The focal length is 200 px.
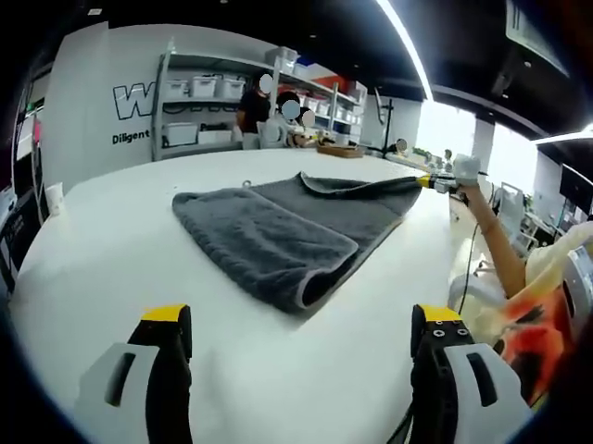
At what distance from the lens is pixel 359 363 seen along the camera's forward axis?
12.3cm

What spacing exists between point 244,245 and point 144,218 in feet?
0.749

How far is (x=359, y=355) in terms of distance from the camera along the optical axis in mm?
130

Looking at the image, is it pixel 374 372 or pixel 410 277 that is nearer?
pixel 374 372

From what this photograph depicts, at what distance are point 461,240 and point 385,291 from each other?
113.71 inches

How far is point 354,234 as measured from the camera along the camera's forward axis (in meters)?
0.306

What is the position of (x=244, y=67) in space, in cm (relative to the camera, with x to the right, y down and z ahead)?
(-74.9, -206.0, 193.2)

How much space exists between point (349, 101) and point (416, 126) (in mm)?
2331

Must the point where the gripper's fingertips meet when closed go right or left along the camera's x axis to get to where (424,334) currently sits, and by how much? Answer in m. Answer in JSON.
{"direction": "right", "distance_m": 0.062}

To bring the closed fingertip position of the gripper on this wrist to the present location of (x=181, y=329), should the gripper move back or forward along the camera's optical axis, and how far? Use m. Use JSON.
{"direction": "back", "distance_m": 0.051}

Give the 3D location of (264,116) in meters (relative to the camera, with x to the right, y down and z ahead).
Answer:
(-0.390, -1.147, 1.889)

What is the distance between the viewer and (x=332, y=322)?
16.2 cm

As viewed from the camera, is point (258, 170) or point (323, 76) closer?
point (258, 170)

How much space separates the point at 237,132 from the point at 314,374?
2.790 metres

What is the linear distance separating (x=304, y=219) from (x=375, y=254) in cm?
12.7

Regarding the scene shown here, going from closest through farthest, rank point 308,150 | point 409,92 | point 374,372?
point 374,372 → point 308,150 → point 409,92

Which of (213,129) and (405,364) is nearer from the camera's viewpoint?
(405,364)

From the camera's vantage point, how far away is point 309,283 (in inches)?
7.04

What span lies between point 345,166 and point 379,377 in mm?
939

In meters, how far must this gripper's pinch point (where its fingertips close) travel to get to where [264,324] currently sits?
0.056

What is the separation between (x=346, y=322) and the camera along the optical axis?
0.163m

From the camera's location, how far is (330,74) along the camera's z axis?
3658 mm

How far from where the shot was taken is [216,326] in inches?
5.58

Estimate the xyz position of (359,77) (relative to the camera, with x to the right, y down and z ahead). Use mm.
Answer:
(1540, -3746, 3902)

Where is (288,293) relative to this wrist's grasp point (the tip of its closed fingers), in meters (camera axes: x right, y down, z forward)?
(-0.008, 0.011, 0.035)

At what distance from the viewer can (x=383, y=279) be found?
0.725 ft

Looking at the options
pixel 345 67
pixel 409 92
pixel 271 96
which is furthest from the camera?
pixel 409 92
